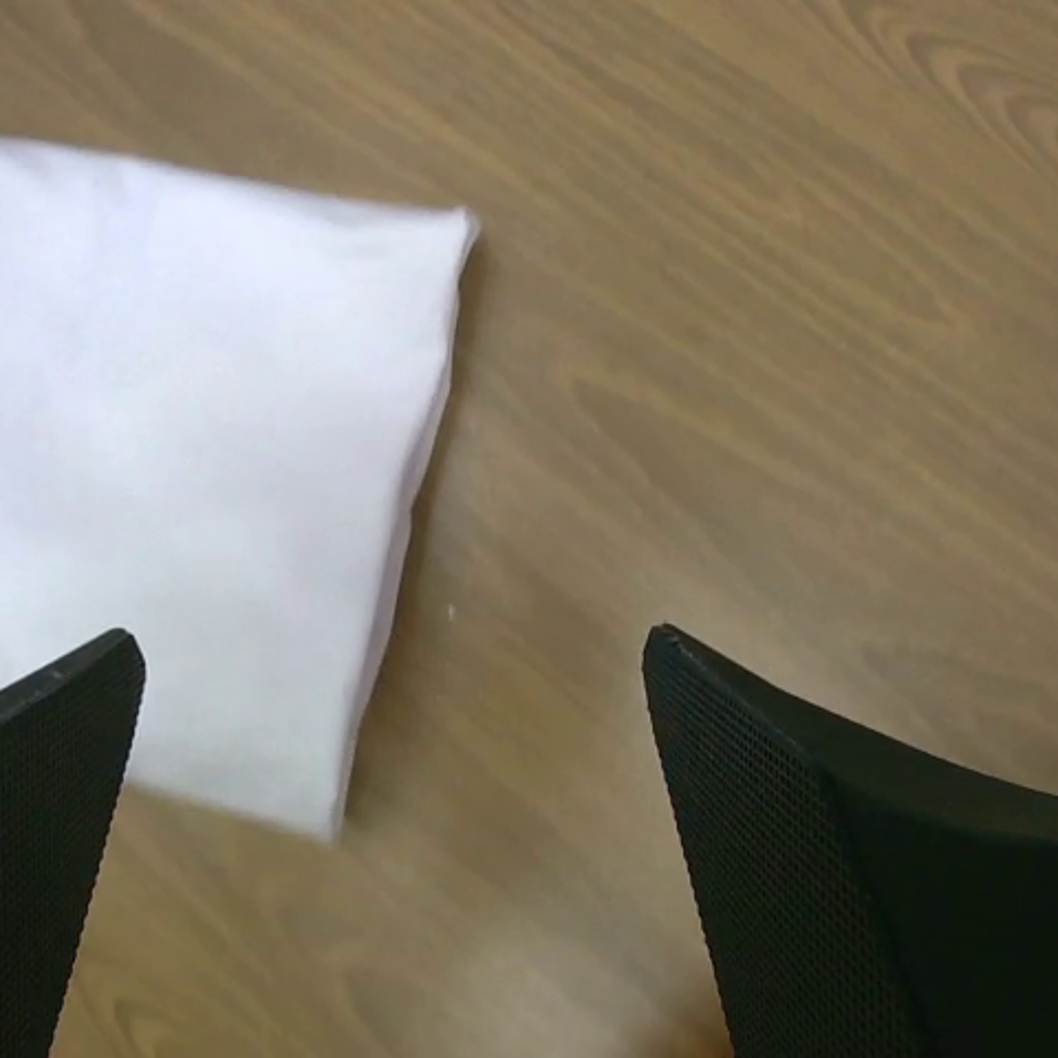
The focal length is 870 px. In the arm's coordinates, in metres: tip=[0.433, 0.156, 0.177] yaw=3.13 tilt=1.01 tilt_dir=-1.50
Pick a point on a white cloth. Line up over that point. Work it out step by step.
White cloth: at (95, 391)
Where the gripper would land: (468, 646)
Error right in the image ≈ -0.135 m
Error up in the image ≈ 0.095 m
Image right, in the arm's axes = (cos(yaw), sin(yaw)) = (cos(3.13), sin(3.13)) = (-1.000, 0.012)
Image up, in the arm's axes = (-sin(yaw), cos(yaw)) = (-0.012, -1.000)
Move = error right × image right + error up × image up = -0.135 × (-1.000, 0.012) + 0.095 × (-0.012, -1.000) = (0.134, -0.097) m
Target = tip + move = (0.433, 0.156) + (0.134, -0.097) = (0.567, 0.059) m
Distance to move = √(0.134² + (-0.097)²) = 0.165 m
Lined up already (within 0.02 m)? 0.165 ≥ 0.02, so no
